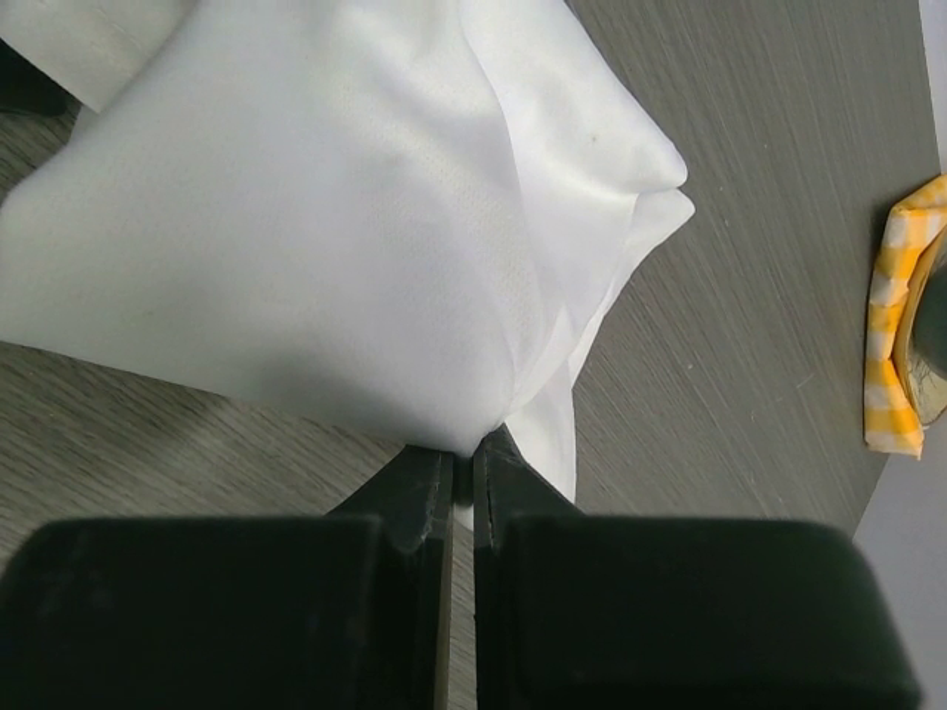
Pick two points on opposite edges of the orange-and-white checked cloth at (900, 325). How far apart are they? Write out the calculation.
Actual size ≈ 23.4 cm
Endpoints: (887, 451), (915, 192)
Apparent size = √((915 - 887)² + (451 - 192)²) = 261 px
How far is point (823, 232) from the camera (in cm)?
43.5
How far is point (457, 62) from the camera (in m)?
0.152
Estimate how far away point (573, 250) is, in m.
0.203
